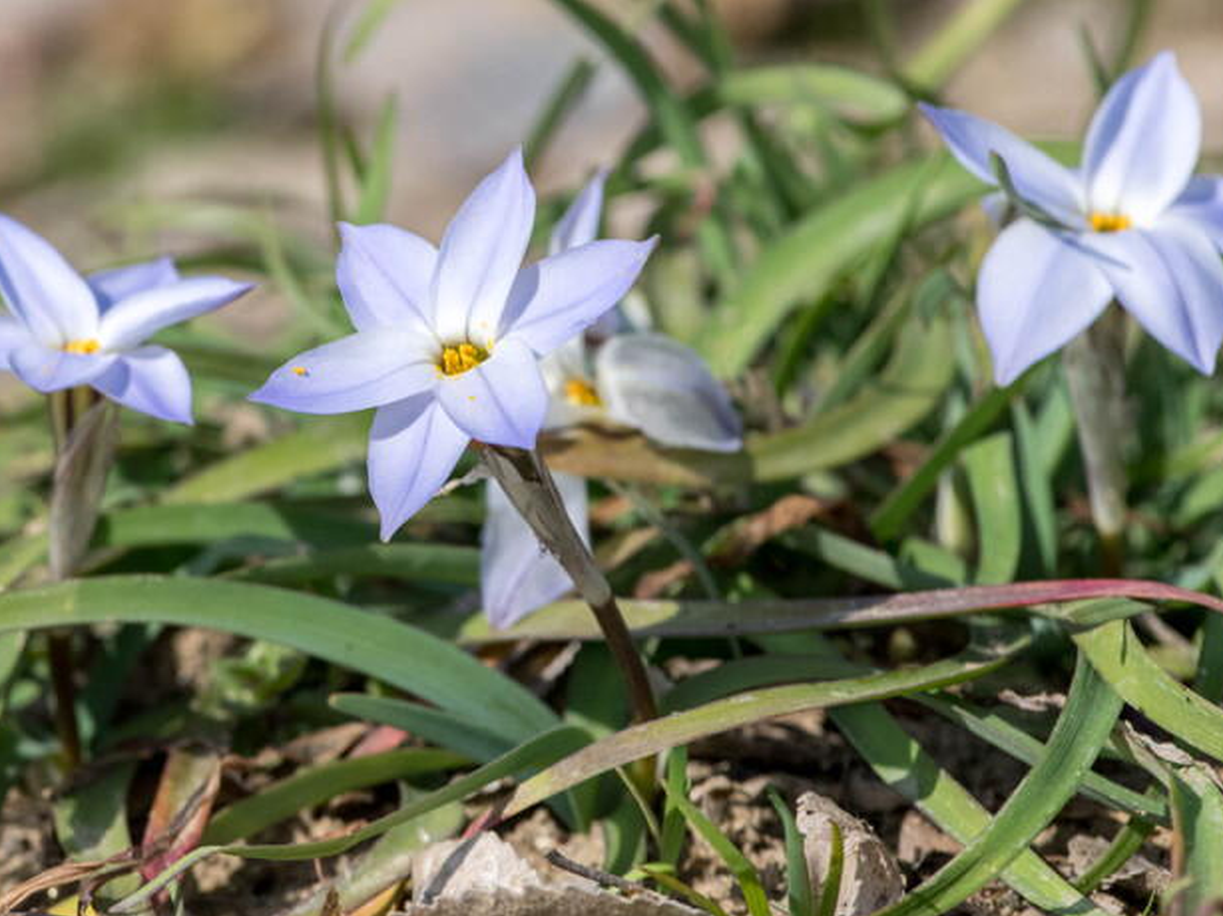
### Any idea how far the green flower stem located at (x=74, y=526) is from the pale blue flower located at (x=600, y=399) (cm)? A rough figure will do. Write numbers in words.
five centimetres

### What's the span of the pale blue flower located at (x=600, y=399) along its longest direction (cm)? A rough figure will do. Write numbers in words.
four centimetres

